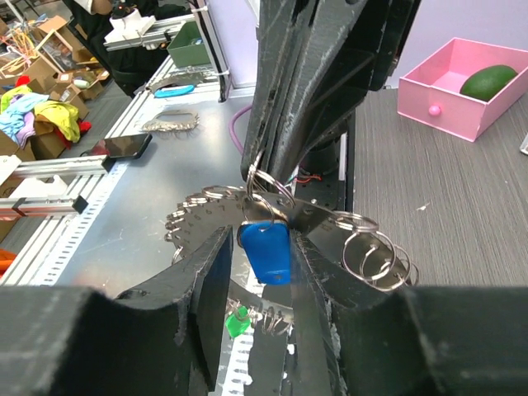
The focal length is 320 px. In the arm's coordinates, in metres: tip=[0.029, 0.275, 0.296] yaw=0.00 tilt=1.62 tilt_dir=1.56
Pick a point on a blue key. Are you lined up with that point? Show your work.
Blue key: pixel (265, 241)
Spot straight below the gripper: (259, 236)
Gap right in the picture ≈ 0.003 m
Gap up in the picture ≈ -0.003 m
Picture right, in the arm's axes = (cos(yaw), sin(yaw)) = (cos(0.00), sin(0.00)) = (1.000, 0.000)
Picture up, in the arm's axes = (-sin(yaw), cos(yaw)) = (0.000, 1.000)
Move = gap right × picture right + gap up × picture up = 0.003 × (1.000, 0.000) + (-0.003) × (0.000, 1.000) = (0.003, -0.003) m
Goal = tip + move = (0.029, 0.275) + (0.003, -0.003) = (0.032, 0.272) m
Length of the move = √(0.003² + (-0.003)²) = 0.004 m
Lined up (within 0.02 m)? 0.004 < 0.02, so yes
